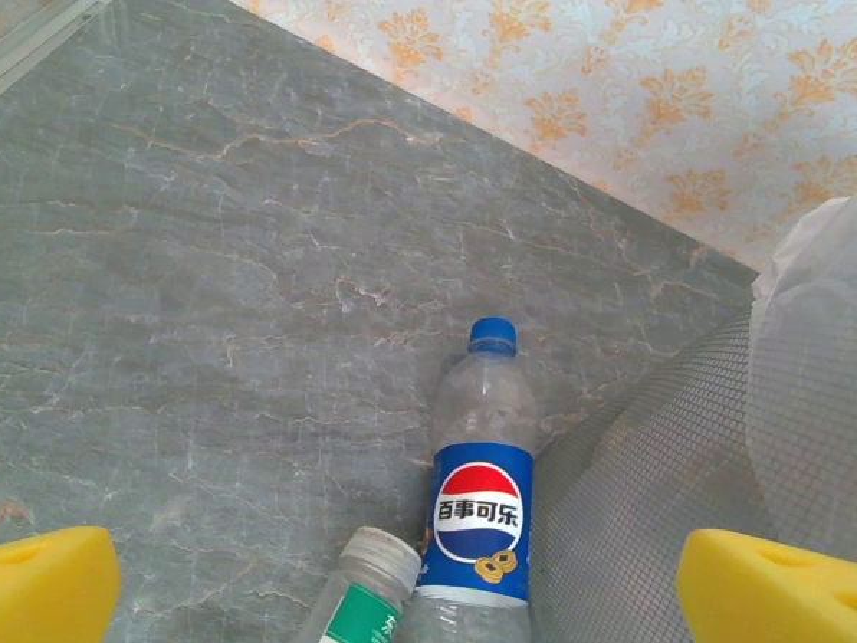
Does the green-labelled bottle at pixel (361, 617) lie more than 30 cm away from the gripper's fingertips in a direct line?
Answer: No.
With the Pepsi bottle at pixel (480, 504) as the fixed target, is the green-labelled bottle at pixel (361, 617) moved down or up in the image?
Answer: up
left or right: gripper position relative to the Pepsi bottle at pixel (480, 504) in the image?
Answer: left
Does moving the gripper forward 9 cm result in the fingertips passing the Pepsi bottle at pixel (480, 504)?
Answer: No.
